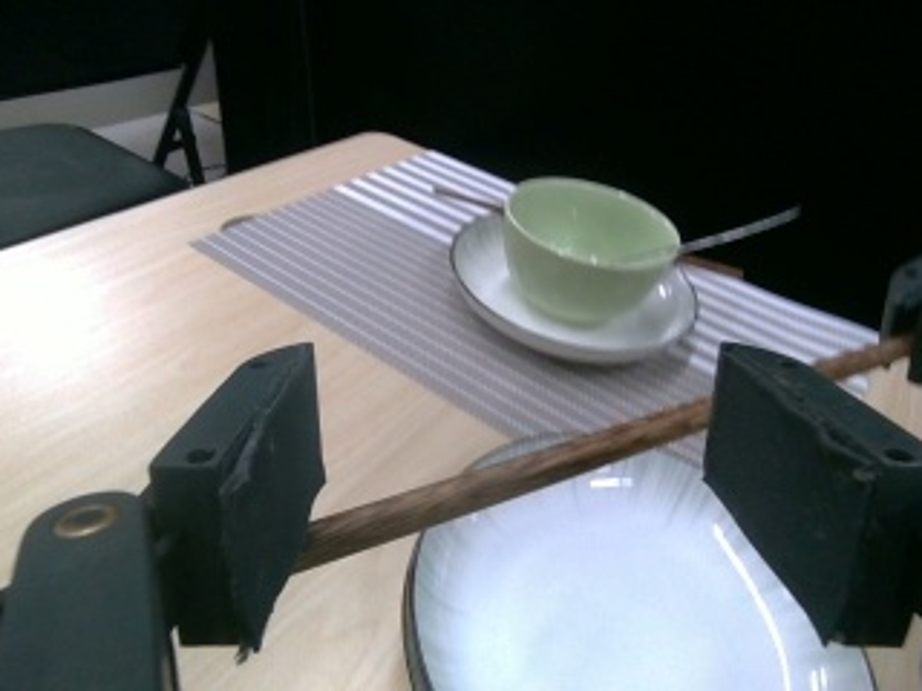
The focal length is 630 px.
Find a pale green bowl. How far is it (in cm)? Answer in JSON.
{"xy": [589, 237], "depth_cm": 47.3}
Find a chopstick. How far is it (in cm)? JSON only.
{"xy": [352, 531], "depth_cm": 9.2}
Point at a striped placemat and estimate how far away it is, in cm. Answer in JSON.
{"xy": [344, 251], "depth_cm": 48.2}
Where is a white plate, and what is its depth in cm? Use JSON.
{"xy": [638, 335], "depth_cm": 43.5}
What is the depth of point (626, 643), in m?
0.257
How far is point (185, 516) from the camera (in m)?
0.065
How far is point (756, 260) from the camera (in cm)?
116.5
